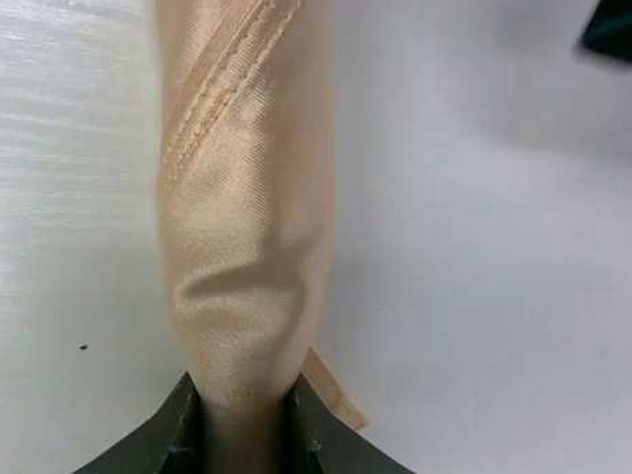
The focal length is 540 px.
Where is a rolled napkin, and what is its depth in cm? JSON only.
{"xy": [242, 239], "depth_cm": 11.8}
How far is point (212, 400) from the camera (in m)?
0.126
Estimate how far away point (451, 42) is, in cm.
14.6
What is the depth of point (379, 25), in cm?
13.9
